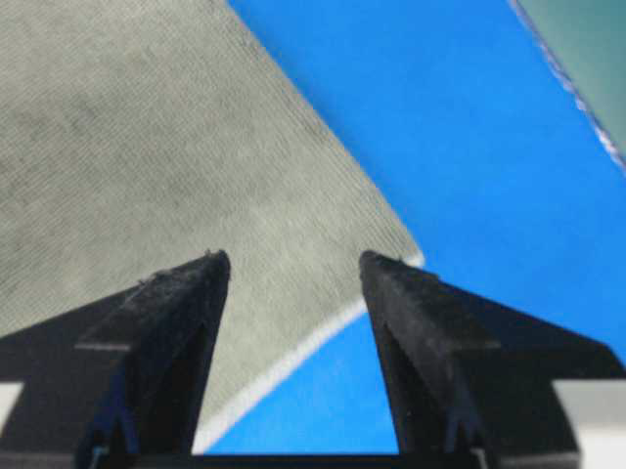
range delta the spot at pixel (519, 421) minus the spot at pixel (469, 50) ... -23.3 cm
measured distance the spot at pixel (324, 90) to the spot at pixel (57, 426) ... 23.6 cm
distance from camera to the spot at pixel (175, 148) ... 26.6 cm
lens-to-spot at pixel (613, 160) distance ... 32.7 cm
